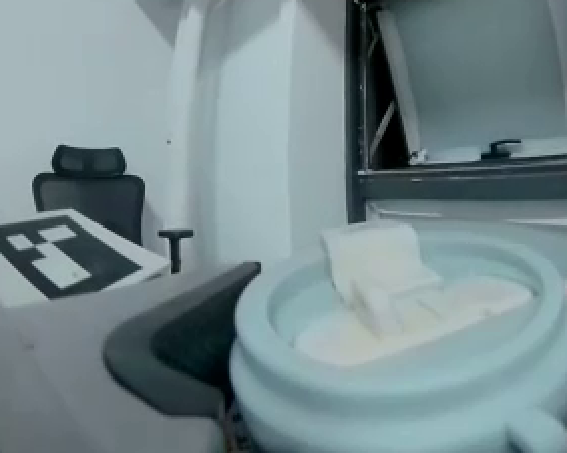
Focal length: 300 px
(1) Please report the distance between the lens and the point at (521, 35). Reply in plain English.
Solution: 63.7 cm from the camera.
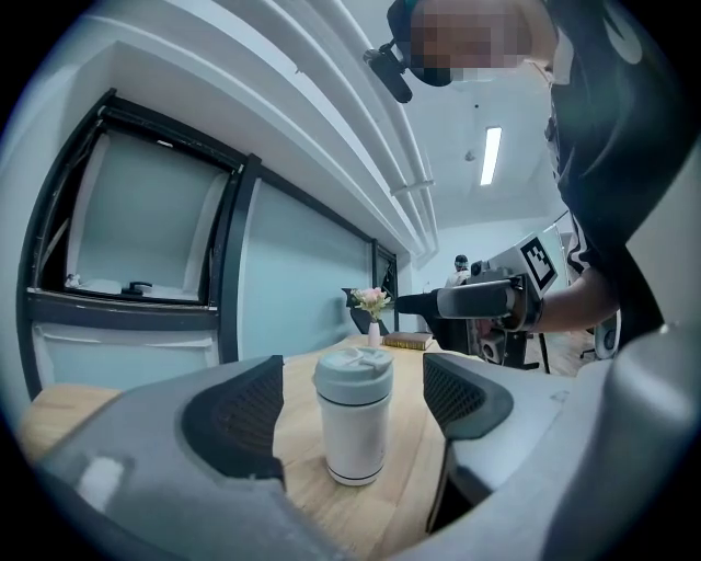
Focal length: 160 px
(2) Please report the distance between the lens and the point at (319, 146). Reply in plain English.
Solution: 90.9 cm from the camera.
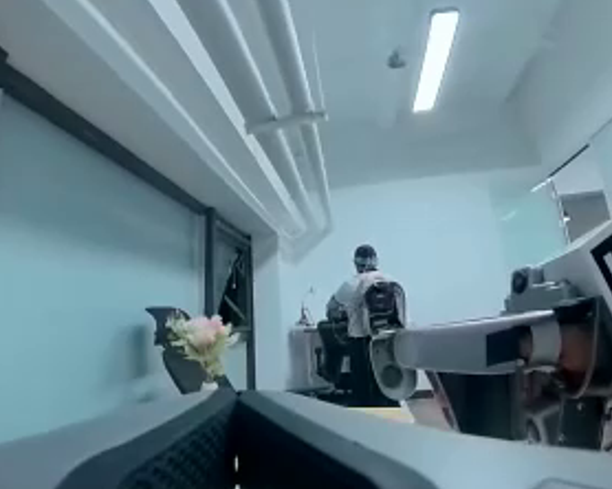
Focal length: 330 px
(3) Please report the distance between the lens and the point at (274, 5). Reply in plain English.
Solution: 95.4 cm from the camera.
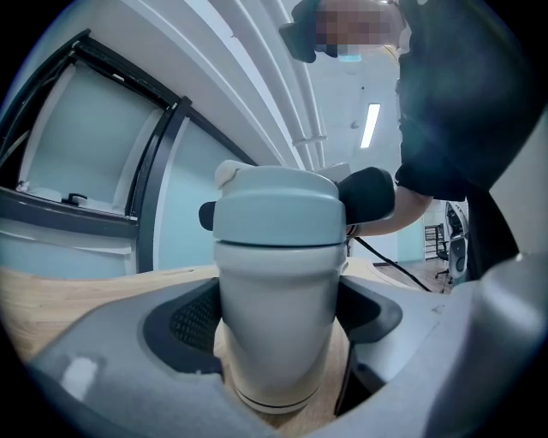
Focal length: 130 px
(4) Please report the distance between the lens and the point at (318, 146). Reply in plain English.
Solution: 153.2 cm from the camera.
